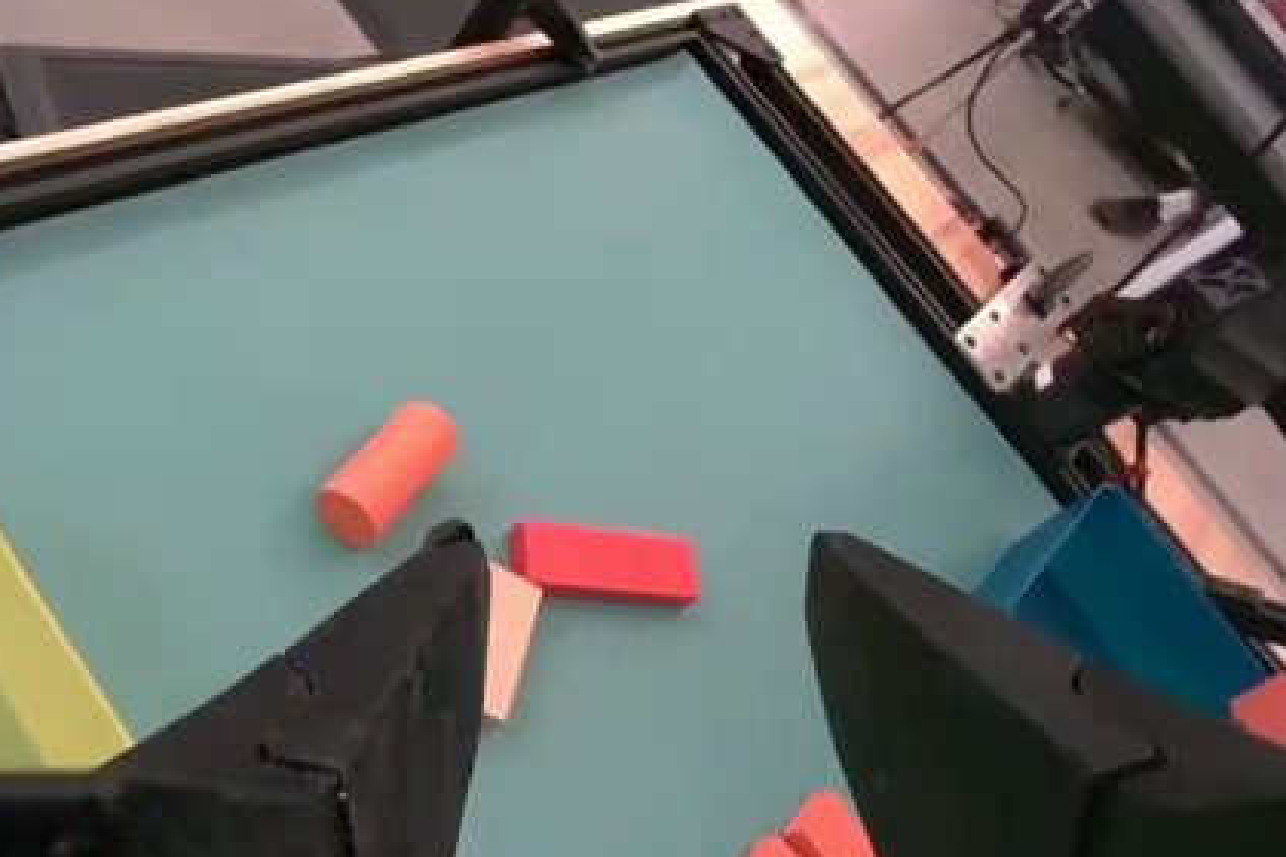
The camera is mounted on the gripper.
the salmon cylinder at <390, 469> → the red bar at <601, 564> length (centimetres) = 11
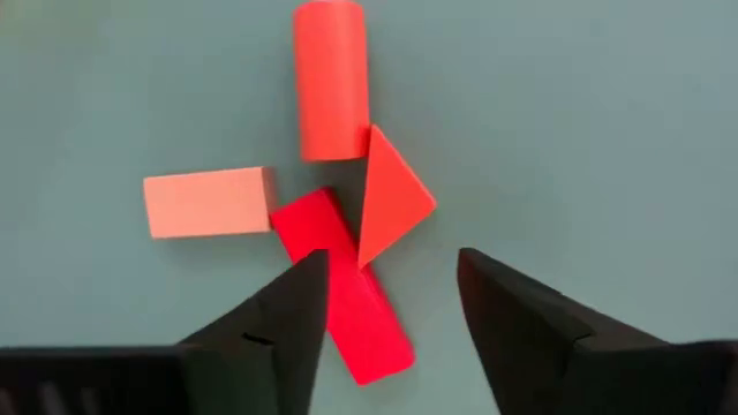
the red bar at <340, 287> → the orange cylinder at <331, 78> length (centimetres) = 9
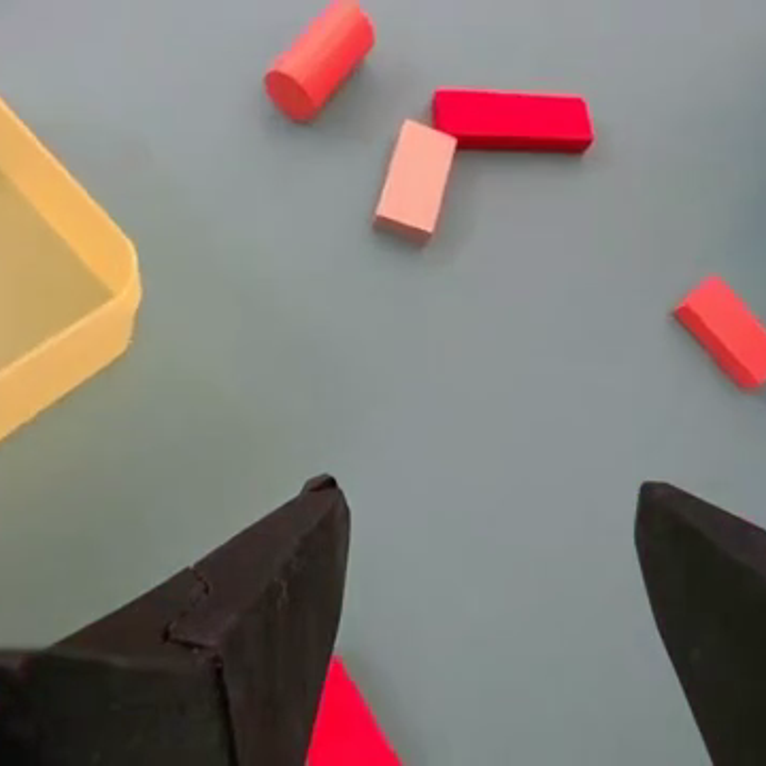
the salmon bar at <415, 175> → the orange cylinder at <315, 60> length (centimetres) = 7
